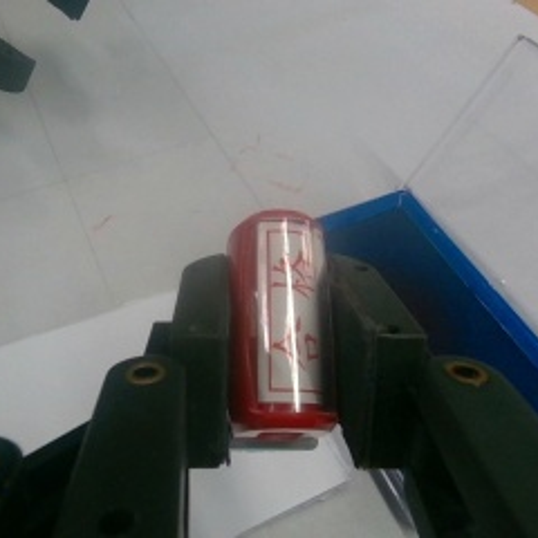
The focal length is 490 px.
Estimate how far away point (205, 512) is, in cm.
17.4
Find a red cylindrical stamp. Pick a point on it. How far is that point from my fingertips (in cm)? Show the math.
Where the fingertips would meet: at (270, 296), depth ≈ 11.2 cm
Red cylindrical stamp: at (281, 364), depth ≈ 8.3 cm
Ahead = object depth - fingertip depth = 8.3 - 11.2 = -2.9 cm
Right of the fingertips ≈ -0.1 cm
Down from the fingertips ≈ 1.0 cm
Distance = √(ahead² + right² + down²) = √((-2.9)² + (-0.1)² + 1.0²) = 3.1 cm
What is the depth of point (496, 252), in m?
0.249
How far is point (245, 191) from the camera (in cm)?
27.2
